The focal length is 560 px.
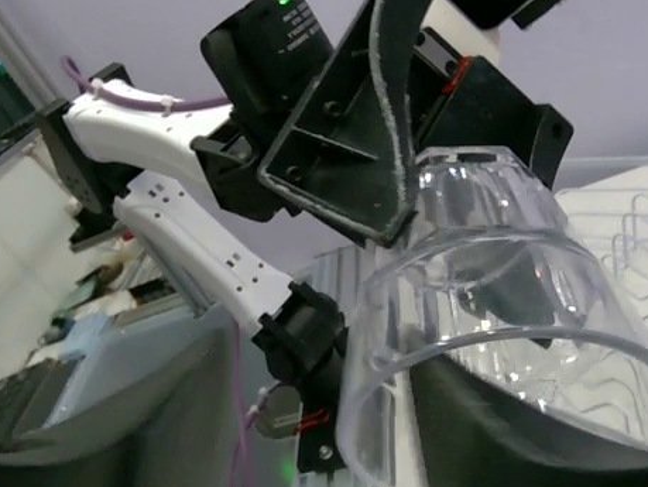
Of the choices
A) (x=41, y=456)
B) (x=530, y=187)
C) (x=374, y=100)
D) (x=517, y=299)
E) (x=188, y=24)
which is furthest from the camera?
(x=188, y=24)

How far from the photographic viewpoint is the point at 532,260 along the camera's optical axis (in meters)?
0.12

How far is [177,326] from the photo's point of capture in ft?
3.04

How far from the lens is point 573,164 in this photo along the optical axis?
29.99 inches

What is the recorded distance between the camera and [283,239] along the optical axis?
0.89 meters

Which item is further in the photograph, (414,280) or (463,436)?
(414,280)

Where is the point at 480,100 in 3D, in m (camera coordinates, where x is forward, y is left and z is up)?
(0.247, -0.069, 0.063)

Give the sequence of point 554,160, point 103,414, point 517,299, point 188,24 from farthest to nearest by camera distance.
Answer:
point 188,24
point 554,160
point 517,299
point 103,414

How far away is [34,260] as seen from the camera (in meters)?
2.92

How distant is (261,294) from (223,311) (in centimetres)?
35.5

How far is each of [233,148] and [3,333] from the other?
2734mm

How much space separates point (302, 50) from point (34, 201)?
3.19 m

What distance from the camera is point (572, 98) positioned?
71.3 cm

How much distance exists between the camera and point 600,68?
2.263ft

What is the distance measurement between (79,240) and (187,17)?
3.592 ft

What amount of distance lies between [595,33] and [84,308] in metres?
2.63

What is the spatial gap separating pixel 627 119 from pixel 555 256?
0.71m

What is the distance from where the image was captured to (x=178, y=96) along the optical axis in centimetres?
74.3

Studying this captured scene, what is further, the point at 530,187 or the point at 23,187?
the point at 23,187

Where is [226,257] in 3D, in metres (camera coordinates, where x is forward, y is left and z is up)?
(0.564, 0.099, -0.015)

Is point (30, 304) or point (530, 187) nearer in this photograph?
point (530, 187)

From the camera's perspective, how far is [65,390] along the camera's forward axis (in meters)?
0.92

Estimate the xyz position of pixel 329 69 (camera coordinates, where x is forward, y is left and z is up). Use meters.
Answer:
(0.216, -0.002, 0.067)
